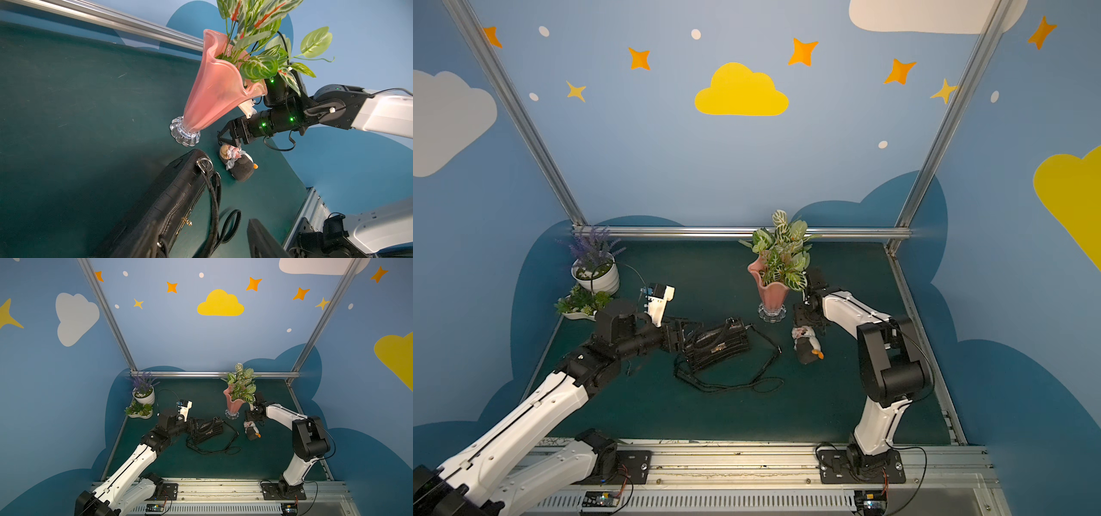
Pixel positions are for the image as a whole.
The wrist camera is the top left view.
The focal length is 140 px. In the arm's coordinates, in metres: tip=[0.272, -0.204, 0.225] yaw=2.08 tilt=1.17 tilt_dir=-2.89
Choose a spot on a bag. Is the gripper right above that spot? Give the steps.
Bag: pixel (176, 196)
Going straight down, the gripper lands at: (162, 226)
Error right in the picture ≈ 0.013 m
Error up in the picture ≈ 0.030 m
Picture right, in the arm's axes = (cos(yaw), sin(yaw)) = (cos(2.08), sin(2.08)) = (-0.487, 0.873)
Picture up, in the arm's axes = (-sin(yaw), cos(yaw)) = (-0.873, -0.487)
Move = error right × picture right + error up × picture up = 0.013 × (-0.487, 0.873) + 0.030 × (-0.873, -0.487) = (-0.033, -0.003) m
New position = tip + move = (0.272, -0.204) + (-0.033, -0.003) = (0.239, -0.207) m
Length of the move = √((-0.033)² + (-0.003)²) = 0.033 m
Lined up (within 0.02 m)? 0.033 ≥ 0.02, so no
